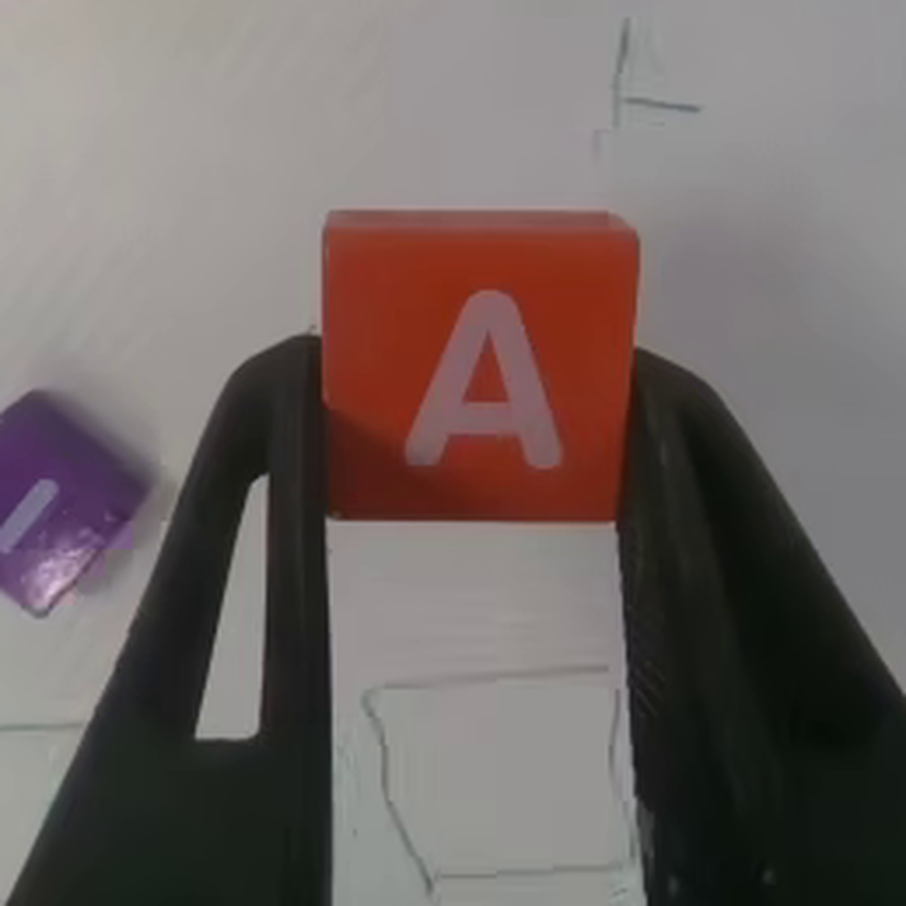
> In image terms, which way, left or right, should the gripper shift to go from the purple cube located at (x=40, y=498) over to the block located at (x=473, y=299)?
right
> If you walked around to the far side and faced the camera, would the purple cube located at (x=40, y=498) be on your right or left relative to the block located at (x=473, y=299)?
right
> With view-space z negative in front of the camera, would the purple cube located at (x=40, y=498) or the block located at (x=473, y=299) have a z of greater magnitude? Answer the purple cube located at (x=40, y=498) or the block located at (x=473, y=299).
the purple cube
